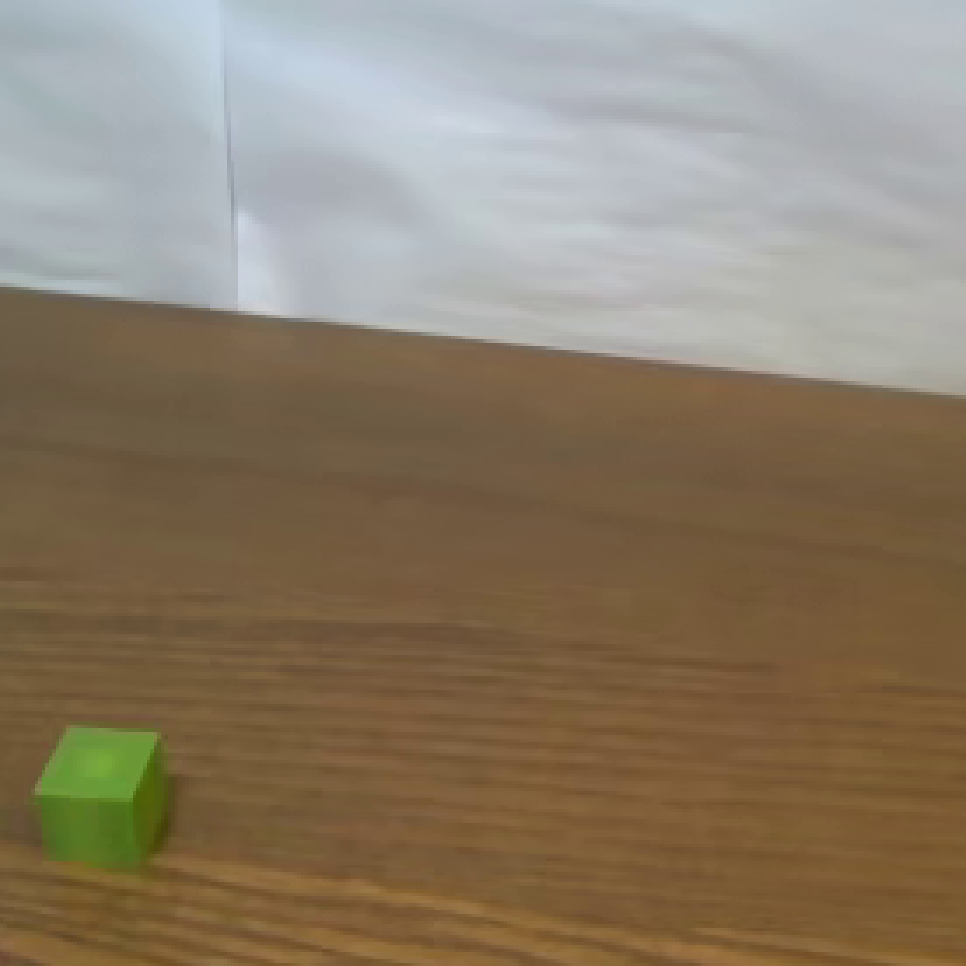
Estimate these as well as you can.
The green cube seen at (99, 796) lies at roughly 30.6cm from the camera.
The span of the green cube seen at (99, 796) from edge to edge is 3.3cm.
